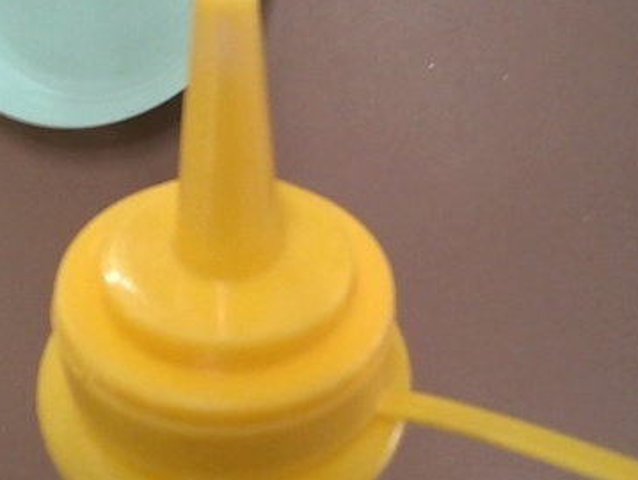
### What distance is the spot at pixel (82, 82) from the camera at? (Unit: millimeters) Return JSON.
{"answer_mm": 361}

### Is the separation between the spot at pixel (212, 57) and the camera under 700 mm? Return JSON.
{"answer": true}

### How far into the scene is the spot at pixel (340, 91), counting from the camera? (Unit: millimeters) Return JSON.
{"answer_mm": 358}

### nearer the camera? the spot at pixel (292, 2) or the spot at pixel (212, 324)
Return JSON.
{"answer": "spot at pixel (212, 324)"}

